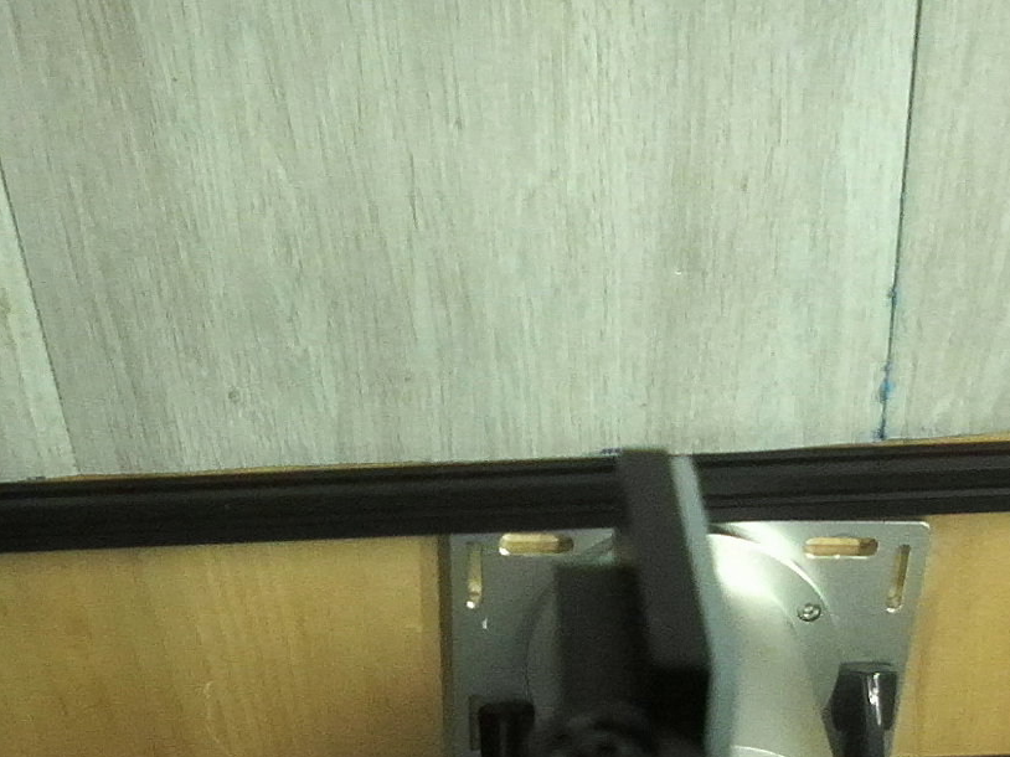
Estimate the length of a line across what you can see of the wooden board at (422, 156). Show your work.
True size ≈ 30.4 cm
Opposite edges: (3, 156), (901, 156)
Size in pixels = 901 − 3 = 898 px
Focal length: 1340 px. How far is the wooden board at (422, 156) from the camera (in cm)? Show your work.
Distance from the camera = focal length × true size / size in pixels = 1340 × 30.4 / 898 = 45.4 cm
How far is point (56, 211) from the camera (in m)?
0.47
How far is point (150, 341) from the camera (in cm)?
48.9
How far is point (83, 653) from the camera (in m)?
0.56
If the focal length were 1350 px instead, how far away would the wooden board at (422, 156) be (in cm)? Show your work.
Distance from the camera = focal length × true size / size in pixels = 1350 × 30.4 / 898 = 45.7 cm
